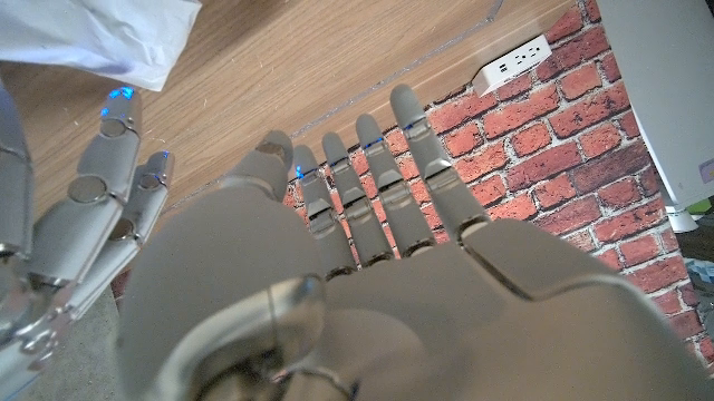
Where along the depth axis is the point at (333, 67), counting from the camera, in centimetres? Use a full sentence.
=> The range from the camera to the point at (333, 67) is 29.7 centimetres.
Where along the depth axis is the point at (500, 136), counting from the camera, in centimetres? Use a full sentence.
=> The range from the camera to the point at (500, 136) is 62.6 centimetres.
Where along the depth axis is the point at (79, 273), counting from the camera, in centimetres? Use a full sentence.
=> The range from the camera to the point at (79, 273) is 9.8 centimetres.
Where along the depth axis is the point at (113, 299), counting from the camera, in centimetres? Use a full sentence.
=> The range from the camera to the point at (113, 299) is 81.9 centimetres.
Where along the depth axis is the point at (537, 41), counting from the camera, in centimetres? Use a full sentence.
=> The range from the camera to the point at (537, 41) is 53.3 centimetres.
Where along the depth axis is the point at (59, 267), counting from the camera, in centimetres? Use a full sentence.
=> The range from the camera to the point at (59, 267) is 9.4 centimetres.
